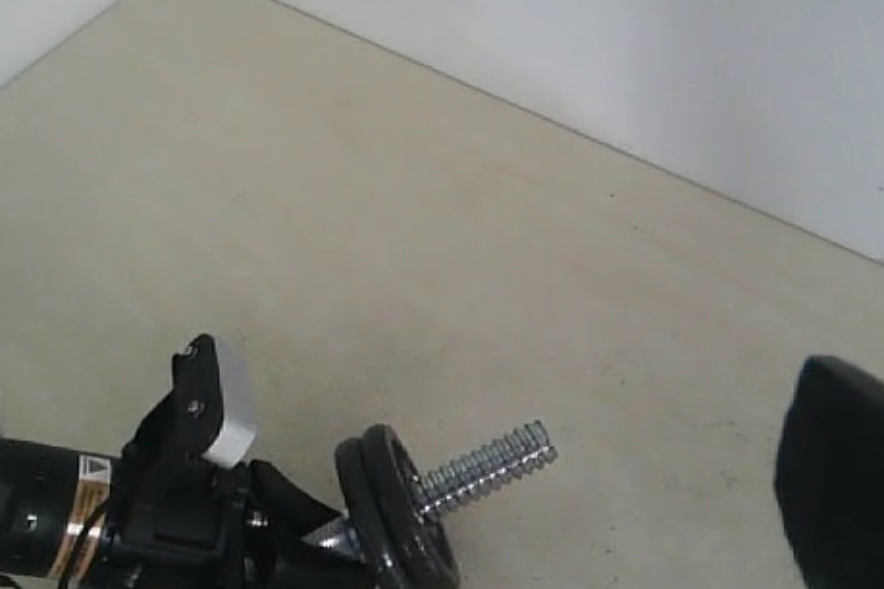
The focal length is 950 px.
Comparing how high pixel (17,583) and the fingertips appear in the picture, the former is lower.
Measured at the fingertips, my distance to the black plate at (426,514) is 378 mm.
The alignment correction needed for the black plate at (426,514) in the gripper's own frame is 17 mm to the right and 255 mm down.
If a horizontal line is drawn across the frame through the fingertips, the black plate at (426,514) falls below it.
